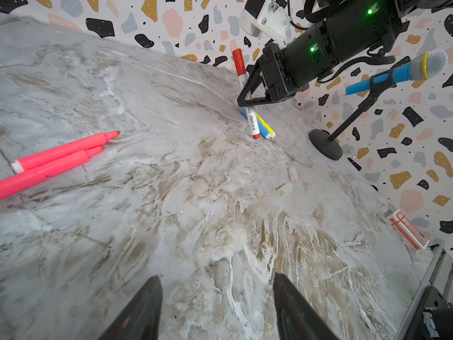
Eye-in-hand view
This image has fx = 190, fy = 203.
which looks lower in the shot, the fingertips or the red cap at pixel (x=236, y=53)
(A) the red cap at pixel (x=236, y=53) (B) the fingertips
B
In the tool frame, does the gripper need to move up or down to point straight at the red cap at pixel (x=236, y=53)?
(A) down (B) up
B
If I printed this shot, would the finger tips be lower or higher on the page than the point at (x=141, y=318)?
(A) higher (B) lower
A
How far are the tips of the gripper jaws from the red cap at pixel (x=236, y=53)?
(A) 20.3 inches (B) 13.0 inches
B
